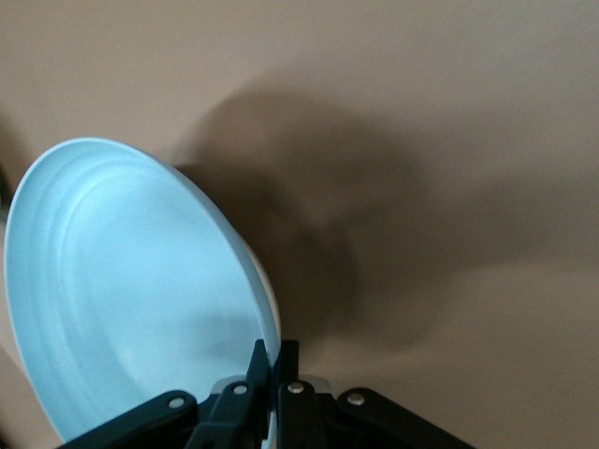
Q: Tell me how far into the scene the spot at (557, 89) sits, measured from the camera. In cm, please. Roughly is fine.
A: 16 centimetres
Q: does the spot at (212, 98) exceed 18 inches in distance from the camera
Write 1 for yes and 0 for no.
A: 0
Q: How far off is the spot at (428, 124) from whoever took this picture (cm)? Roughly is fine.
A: 19 centimetres
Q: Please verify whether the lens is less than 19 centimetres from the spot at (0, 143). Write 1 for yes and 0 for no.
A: 0
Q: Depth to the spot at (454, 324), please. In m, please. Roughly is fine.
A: 0.22 metres
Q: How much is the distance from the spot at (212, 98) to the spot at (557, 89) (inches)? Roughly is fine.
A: 7 inches
